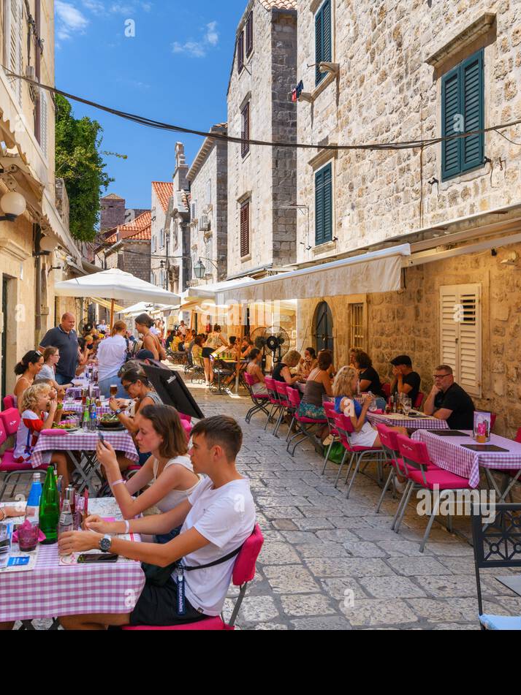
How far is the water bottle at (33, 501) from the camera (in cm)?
318.0
